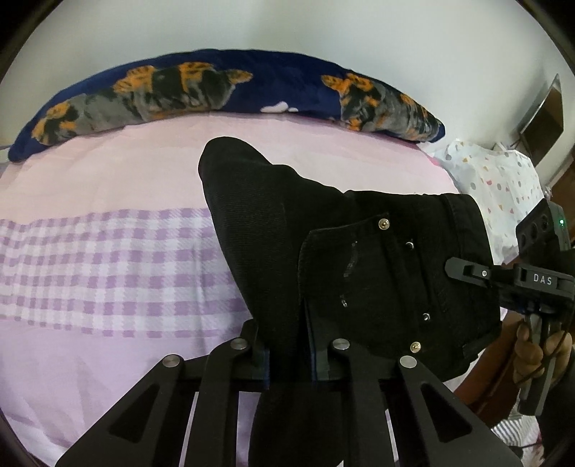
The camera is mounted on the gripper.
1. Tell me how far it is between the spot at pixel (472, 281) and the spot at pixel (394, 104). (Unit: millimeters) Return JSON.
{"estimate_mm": 445}
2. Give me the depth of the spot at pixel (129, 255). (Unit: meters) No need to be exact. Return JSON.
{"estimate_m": 0.18}
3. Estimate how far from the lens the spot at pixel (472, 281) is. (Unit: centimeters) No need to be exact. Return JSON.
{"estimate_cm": 14}
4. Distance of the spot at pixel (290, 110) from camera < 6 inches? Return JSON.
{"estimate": false}
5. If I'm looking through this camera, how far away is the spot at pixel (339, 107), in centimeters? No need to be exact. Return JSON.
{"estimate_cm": 38}
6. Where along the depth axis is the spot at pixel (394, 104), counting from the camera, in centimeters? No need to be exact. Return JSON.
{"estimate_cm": 39}
